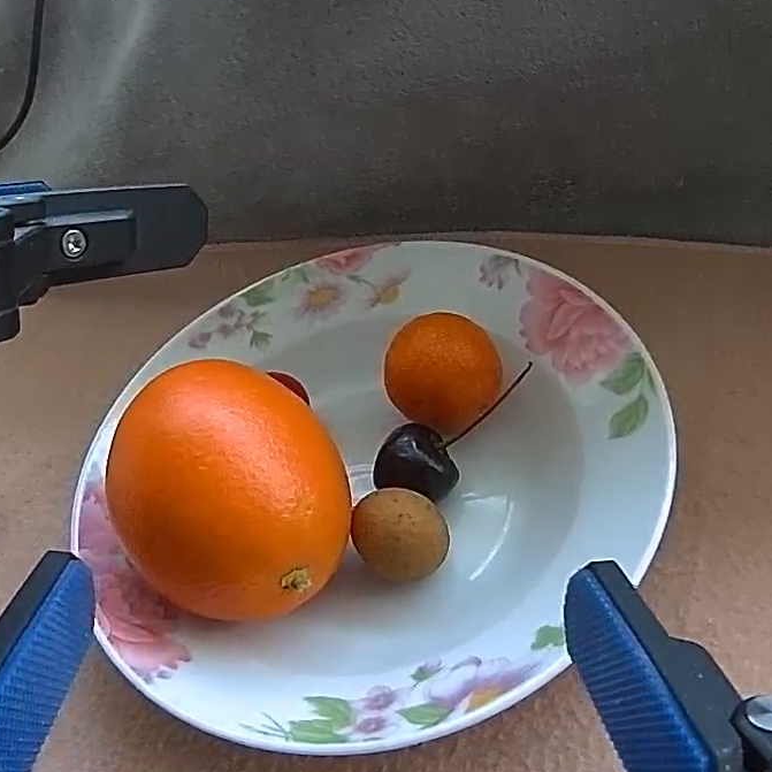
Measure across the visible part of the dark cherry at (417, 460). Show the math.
True span ≈ 2.4 cm
Endpoints: (378, 451), (459, 471)
Span in pixels = √((459 − 378)² + (471 − 451)²) = 83 px
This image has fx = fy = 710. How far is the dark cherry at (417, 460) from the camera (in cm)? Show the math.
Depth = focal length × true span / span in pixels = 710 × 2.4 / 83 = 20.5 cm
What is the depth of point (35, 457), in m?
0.280
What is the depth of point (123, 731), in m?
0.185
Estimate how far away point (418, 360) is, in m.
0.211
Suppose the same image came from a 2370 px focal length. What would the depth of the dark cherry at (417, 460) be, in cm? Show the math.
Depth = focal length × true span / span in pixels = 2370 × 2.4 / 83 = 68.5 cm
